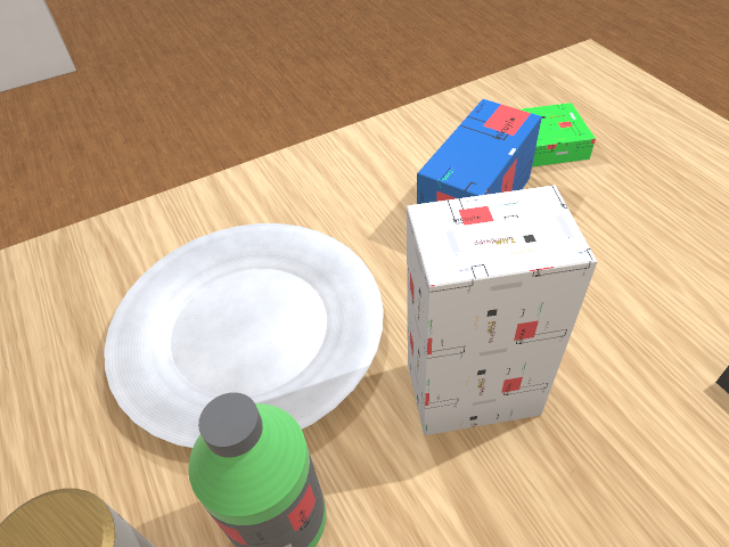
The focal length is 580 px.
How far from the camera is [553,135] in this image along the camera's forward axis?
63.4 cm

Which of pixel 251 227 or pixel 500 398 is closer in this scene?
pixel 500 398

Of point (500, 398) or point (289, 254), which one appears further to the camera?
point (289, 254)

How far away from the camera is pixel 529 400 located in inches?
16.84

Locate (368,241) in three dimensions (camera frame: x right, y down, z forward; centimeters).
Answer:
(0.4, -3.3, 58.6)

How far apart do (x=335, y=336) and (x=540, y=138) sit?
32.5cm

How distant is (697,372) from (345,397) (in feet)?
0.951

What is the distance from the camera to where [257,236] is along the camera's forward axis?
580 millimetres

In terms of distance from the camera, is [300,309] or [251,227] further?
[251,227]

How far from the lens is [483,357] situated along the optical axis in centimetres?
37.1

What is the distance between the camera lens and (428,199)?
540 millimetres

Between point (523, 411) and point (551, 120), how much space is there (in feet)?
1.192

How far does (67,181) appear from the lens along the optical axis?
2.156m

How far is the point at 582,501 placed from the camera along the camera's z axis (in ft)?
1.331

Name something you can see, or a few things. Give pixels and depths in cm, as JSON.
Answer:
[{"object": "bottle", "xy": [256, 474], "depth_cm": 30.8}]

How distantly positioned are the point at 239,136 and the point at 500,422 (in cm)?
203.4

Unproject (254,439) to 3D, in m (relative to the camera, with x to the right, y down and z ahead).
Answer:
(-0.056, 0.085, 0.299)

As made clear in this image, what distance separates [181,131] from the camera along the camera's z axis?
91.47 inches
